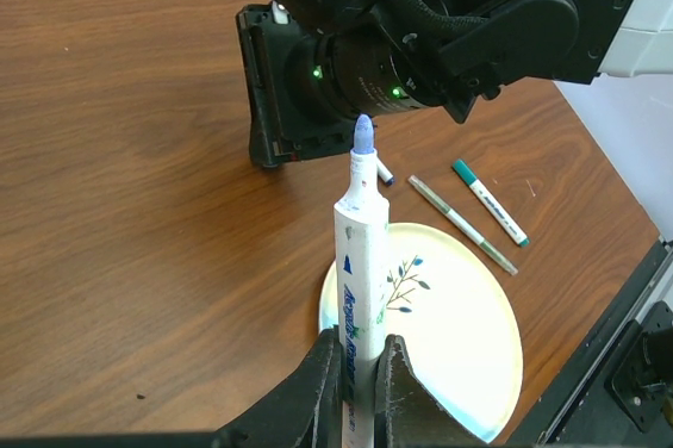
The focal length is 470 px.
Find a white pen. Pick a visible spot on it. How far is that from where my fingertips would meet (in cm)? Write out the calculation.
Where the fingertips would meet: at (363, 341), depth ≈ 14.8 cm
White pen: at (512, 228), depth ≈ 52.3 cm
Ahead = object depth - fingertip depth = 52.3 - 14.8 = 37.5 cm
Right of the fingertips ≈ 14.8 cm
Down from the fingertips ≈ -6.6 cm
Distance = √(ahead² + right² + down²) = √(37.5² + 14.8² + (-6.6)²) = 40.9 cm
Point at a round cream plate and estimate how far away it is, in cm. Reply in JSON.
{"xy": [448, 308], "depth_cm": 43.1}
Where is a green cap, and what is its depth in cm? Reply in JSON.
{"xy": [459, 166], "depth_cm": 51.8}
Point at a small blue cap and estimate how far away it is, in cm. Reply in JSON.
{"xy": [363, 126], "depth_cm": 9.7}
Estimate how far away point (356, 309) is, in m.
0.116
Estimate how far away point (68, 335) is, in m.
0.279
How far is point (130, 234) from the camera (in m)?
0.319
